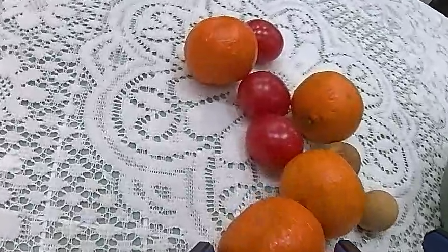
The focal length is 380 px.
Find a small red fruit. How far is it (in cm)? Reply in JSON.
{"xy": [268, 35], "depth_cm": 24.8}
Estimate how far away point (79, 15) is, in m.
0.212
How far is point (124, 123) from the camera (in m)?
0.190
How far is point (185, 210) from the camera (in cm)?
18.2
